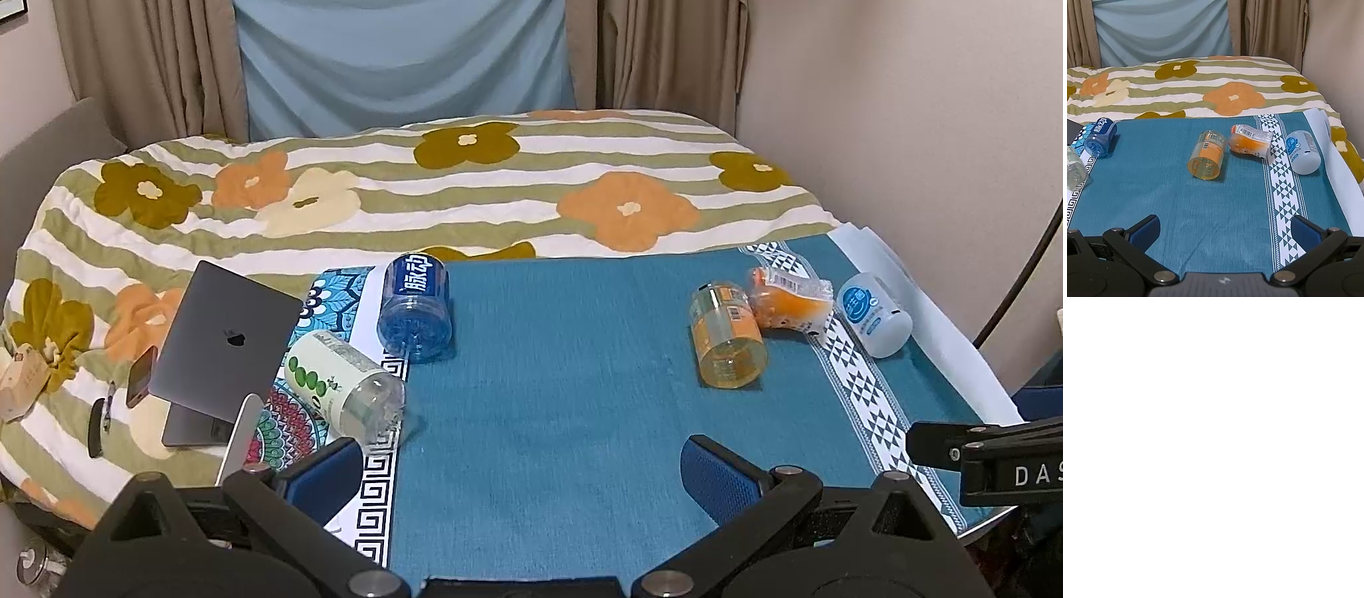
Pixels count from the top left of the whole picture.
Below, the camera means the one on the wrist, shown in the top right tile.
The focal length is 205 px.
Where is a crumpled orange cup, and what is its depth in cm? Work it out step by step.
Position in the image: (1249, 142)
Edge pixels: (1230, 136), (1270, 145)
Size in the image = √((1270 - 1230)² + (145 - 136)²) = 41 px
Actual size ≈ 8.0 cm
Distance = focal length × actual size / size in the image = 205 × 8.0 / 41 = 40.0 cm
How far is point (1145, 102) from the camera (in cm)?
92.6
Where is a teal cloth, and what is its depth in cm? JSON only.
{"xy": [1172, 197], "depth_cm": 36.8}
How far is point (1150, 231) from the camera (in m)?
0.112
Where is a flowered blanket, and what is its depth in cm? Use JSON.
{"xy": [1180, 85], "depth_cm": 100.6}
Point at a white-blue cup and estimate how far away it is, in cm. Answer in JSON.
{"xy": [1302, 152], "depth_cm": 36.0}
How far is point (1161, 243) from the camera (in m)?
0.309
